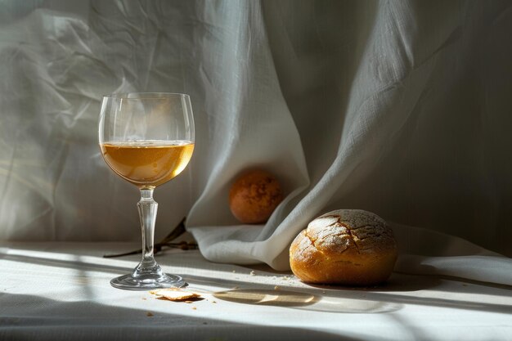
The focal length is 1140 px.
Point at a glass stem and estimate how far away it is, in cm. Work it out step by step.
Pixel: (147, 231)
Endpoints: (147, 188), (147, 271)
Size in the image = 271 - 188 = 83 px
Physical size ≈ 7.7 cm
Distance = focal length × physical size / size in the image = 1140 × 7.7 / 83 = 105.8 cm
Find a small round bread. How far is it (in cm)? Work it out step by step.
Pixel: (344, 249)
Endpoints: (289, 254), (396, 244)
Size in the image = √((396 - 289)² + (254 - 244)²) = 107 px
Physical size ≈ 9.8 cm
Distance = focal length × physical size / size in the image = 1140 × 9.8 / 107 = 104.4 cm
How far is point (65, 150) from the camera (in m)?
1.306
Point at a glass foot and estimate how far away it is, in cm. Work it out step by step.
Pixel: (147, 281)
Endpoints: (110, 282), (185, 281)
Size in the image = √((185 - 110)² + (282 - 281)²) = 75 px
Physical size ≈ 6.8 cm
Distance = focal length × physical size / size in the image = 1140 × 6.8 / 75 = 103.4 cm
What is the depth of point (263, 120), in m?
1.229
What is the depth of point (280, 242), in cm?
111.6
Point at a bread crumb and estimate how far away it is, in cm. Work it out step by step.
Pixel: (174, 294)
Endpoints: (150, 292), (200, 296)
Size in the image = √((200 - 150)² + (296 - 292)²) = 50 px
Physical size ≈ 4.4 cm
Distance = focal length × physical size / size in the image = 1140 × 4.4 / 50 = 100.3 cm
